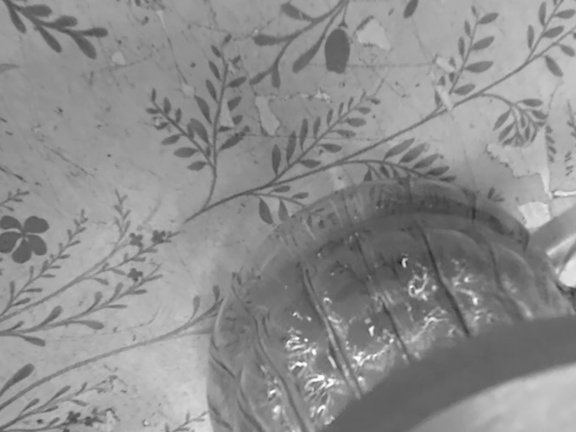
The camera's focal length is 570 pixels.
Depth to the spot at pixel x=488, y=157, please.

Maybe 17.5 centimeters.

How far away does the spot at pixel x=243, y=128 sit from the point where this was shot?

It's roughly 16.8 centimeters from the lens.

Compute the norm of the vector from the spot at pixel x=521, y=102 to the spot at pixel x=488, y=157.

About 1.8 centimeters, straight-line.

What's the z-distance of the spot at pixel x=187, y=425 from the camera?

Around 18.6 centimeters.

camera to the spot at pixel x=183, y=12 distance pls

Somewhere near 16.1 centimeters.

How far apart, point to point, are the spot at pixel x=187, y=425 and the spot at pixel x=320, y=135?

Close to 9.7 centimeters.

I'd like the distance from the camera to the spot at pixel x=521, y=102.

The depth is 17.2 centimeters.

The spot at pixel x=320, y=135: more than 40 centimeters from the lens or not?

No.

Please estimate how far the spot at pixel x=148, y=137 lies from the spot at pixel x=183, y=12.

3.3 centimeters

